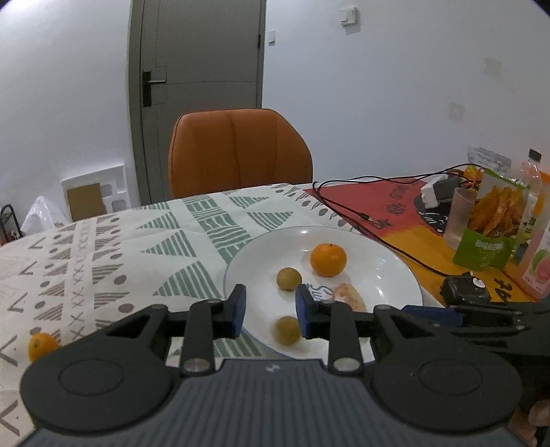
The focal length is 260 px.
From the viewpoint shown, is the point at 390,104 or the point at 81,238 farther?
the point at 390,104

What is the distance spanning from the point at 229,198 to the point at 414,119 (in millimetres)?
690

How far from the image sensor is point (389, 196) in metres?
0.575

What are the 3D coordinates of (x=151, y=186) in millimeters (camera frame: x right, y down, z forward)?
(-797, -282, 1537)

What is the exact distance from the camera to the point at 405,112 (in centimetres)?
74.2

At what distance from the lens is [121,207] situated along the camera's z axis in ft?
4.786

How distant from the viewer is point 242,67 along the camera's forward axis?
57.10 inches

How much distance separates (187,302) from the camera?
0.256m

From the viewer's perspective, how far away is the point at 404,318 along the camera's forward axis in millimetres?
82

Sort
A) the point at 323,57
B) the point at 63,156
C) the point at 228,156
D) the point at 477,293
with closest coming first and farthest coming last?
the point at 477,293
the point at 228,156
the point at 323,57
the point at 63,156

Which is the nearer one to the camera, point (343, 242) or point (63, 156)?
point (343, 242)

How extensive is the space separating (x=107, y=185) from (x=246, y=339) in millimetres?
1578

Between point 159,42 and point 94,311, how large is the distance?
159.4cm

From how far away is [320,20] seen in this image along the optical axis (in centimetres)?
91.8

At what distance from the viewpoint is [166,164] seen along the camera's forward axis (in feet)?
5.009

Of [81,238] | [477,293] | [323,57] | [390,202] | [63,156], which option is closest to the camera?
[477,293]

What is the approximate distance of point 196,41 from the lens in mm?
1228

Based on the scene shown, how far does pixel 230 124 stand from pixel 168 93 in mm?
911

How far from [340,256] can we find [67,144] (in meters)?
1.673

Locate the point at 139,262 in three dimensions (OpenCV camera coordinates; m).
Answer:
(-0.173, 0.044, 0.298)

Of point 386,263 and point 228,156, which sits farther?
point 228,156

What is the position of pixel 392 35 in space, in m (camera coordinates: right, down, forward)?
(0.437, -0.701, 0.649)

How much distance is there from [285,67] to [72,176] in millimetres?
1482
